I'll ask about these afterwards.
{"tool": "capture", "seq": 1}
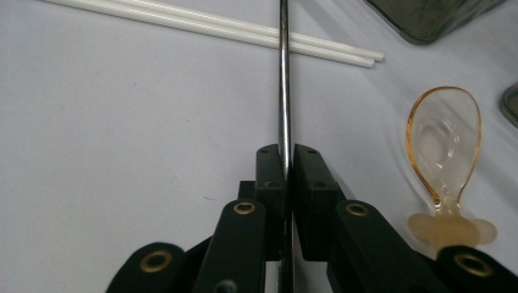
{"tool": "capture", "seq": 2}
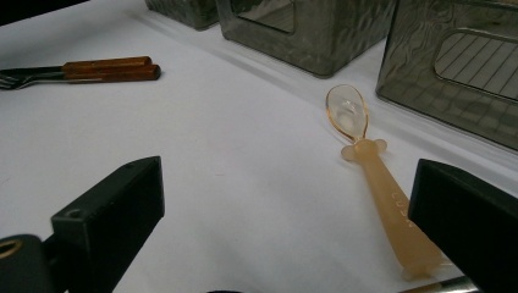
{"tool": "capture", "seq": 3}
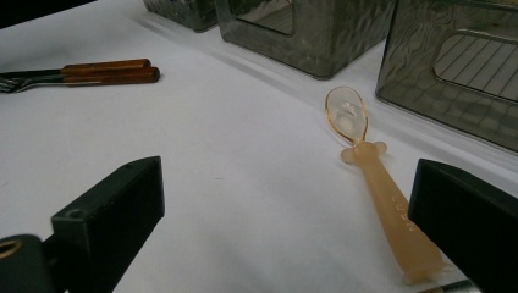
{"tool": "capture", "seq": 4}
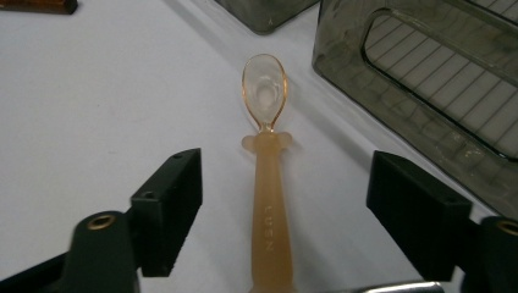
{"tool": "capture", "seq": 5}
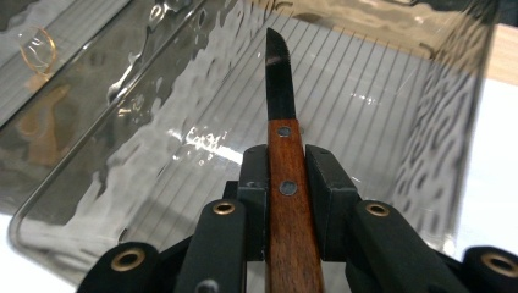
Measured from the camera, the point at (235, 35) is 0.207 m away.
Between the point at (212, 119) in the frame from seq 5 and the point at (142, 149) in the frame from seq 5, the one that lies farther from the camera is the point at (212, 119) in the frame from seq 5.
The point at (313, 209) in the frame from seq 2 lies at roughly 0.145 m from the camera.
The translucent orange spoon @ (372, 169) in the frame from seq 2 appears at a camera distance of 0.149 m.
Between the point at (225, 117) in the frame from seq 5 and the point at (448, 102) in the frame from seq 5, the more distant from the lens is the point at (225, 117) in the frame from seq 5.
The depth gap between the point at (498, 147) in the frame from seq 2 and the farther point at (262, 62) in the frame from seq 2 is 0.097 m.
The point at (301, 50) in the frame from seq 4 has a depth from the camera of 0.182 m.
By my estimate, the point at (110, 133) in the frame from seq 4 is 0.160 m from the camera.
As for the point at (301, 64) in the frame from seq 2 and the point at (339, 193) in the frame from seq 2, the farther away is the point at (301, 64) in the frame from seq 2.
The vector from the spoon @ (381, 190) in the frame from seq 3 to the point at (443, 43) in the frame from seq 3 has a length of 0.094 m.
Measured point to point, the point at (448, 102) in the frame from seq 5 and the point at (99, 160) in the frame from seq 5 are 0.189 m apart.
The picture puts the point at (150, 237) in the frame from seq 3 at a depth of 0.145 m.
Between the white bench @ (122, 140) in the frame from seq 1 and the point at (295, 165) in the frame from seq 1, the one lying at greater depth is the white bench @ (122, 140) in the frame from seq 1.
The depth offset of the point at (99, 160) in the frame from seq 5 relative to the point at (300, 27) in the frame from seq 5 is -0.114 m.
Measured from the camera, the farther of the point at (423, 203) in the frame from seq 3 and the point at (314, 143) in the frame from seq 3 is the point at (314, 143) in the frame from seq 3.
